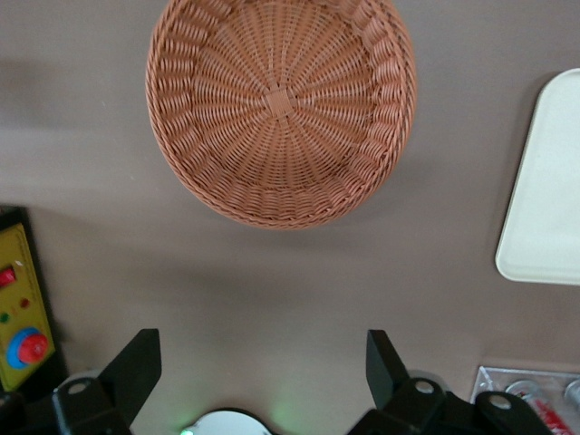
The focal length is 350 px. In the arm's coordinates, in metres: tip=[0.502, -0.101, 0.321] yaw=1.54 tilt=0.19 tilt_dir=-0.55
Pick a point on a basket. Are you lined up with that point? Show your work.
Basket: pixel (281, 100)
Where the gripper would land: (304, 184)
Gap right in the picture ~ -0.028 m
Gap up in the picture ~ 0.103 m
Picture right, in the arm's axes = (cos(yaw), sin(yaw)) = (cos(1.54), sin(1.54)) = (0.031, 1.000)
Picture up, in the arm's axes = (-sin(yaw), cos(yaw)) = (-1.000, 0.031)
Move = gap right * picture right + gap up * picture up = -0.028 * (0.031, 1.000) + 0.103 * (-1.000, 0.031) = (-0.104, -0.025) m
Goal = tip + move = (0.502, -0.101) + (-0.104, -0.025) = (0.398, -0.126) m
Length of the move = sqrt((-0.104)**2 + (-0.025)**2) = 0.107 m
Lined up (within 0.02 m)? 0.107 >= 0.02, so no
